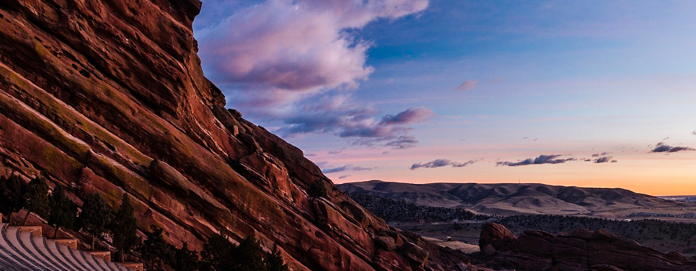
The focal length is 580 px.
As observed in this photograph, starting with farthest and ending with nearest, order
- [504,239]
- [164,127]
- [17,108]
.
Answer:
[504,239] → [164,127] → [17,108]

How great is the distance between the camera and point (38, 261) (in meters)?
15.5

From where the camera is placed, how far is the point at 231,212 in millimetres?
46659

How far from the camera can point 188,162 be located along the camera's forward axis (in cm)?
4705

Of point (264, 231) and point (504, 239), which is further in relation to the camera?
point (504, 239)

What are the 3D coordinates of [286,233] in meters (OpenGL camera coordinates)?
(-5.23, -8.15, -48.89)

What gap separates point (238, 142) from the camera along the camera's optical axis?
56.9m

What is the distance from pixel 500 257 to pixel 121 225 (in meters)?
51.5

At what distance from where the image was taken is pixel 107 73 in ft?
157

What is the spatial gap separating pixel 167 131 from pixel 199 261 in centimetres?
1307

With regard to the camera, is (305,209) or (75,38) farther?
(305,209)

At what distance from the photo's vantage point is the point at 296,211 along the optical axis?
170 ft

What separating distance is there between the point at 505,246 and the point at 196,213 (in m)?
45.6

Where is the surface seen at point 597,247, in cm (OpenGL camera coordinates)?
(2796, -1259, -6870)

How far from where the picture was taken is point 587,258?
68084 mm

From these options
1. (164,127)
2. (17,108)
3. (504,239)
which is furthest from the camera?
(504,239)

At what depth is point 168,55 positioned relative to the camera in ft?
168

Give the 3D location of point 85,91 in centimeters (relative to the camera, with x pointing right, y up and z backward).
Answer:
(-2060, 340, -4430)

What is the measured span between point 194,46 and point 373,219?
2696 cm

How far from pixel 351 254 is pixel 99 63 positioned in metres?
27.0

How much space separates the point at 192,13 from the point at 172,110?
11186 millimetres

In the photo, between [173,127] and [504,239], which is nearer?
[173,127]

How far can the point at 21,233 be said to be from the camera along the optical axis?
93.2 ft
